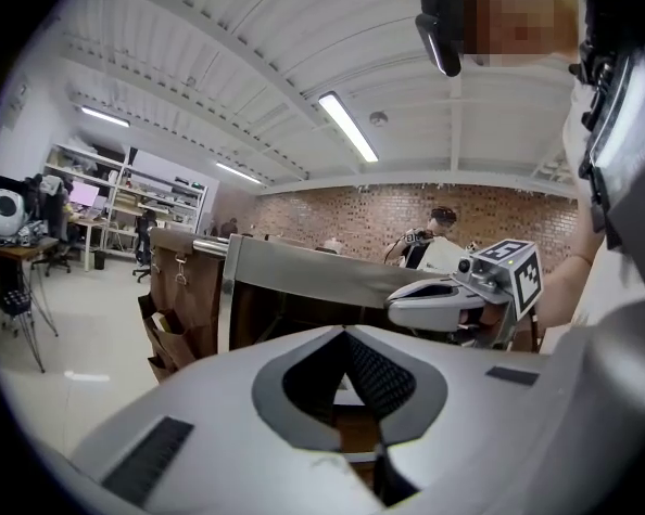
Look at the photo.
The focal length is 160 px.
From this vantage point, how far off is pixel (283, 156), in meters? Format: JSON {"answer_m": 2.90}
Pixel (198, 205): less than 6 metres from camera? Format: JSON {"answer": true}
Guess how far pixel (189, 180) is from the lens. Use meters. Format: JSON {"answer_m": 2.99}
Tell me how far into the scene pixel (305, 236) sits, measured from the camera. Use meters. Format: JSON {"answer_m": 3.24}
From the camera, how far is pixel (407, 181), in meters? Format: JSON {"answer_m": 2.21}
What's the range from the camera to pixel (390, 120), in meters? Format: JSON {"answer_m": 1.49}
